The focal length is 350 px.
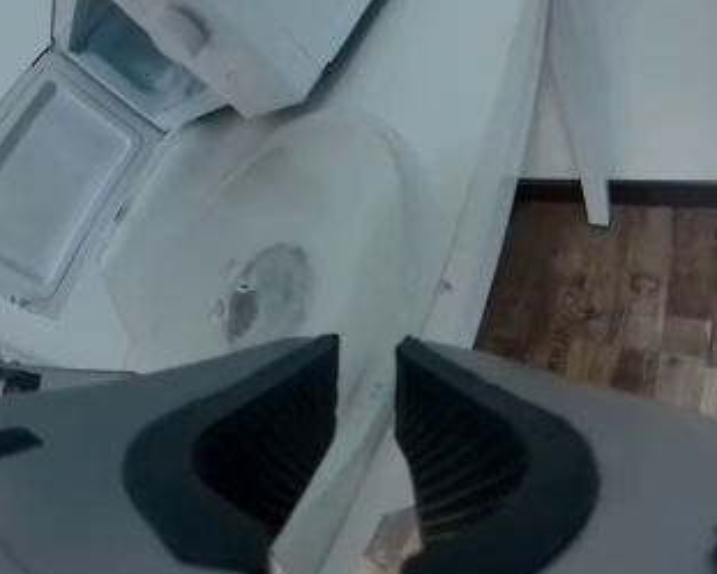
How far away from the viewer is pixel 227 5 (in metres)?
0.16

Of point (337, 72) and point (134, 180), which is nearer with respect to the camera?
point (337, 72)

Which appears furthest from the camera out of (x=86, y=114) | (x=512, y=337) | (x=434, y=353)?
(x=512, y=337)

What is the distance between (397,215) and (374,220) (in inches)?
0.45

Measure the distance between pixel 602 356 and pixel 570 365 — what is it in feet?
0.23

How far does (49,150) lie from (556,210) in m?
1.07

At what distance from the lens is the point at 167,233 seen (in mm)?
337

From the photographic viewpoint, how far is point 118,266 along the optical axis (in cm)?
41.3

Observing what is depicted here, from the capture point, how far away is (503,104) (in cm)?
14.1

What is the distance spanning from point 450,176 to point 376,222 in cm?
3.9

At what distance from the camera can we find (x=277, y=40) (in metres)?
0.19

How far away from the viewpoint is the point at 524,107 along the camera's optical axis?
15.4cm

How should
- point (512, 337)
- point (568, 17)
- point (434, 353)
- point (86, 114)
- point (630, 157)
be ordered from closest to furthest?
point (434, 353) < point (568, 17) < point (86, 114) < point (630, 157) < point (512, 337)

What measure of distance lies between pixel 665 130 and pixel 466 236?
666 mm

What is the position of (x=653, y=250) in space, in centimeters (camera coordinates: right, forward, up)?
(66.1, 65.0, 3.6)

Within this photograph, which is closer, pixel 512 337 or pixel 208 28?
pixel 208 28

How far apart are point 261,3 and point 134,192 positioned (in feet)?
1.44

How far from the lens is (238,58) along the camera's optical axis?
19.3 cm

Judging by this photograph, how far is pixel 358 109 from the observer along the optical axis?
0.20m

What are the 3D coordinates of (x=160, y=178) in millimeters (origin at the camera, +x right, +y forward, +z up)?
(-287, 446, 139)

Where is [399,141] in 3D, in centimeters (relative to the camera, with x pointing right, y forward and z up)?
(2.1, 16.6, 7.3)

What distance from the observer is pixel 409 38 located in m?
0.20
